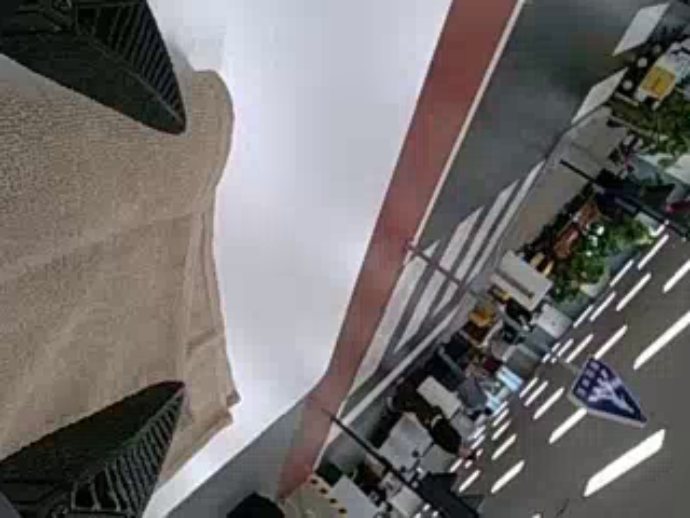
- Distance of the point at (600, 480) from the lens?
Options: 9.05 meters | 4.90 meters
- 4.90 meters
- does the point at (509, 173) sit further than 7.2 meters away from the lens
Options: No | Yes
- No
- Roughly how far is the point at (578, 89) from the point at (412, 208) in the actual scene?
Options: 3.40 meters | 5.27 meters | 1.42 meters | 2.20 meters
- 3.40 meters
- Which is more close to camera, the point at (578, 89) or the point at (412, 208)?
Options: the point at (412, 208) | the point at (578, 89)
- the point at (412, 208)
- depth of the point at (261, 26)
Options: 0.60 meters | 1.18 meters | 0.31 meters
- 0.31 meters
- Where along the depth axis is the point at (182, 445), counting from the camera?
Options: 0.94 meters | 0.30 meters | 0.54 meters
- 0.54 meters
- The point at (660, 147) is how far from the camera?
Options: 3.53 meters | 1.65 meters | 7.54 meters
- 7.54 meters
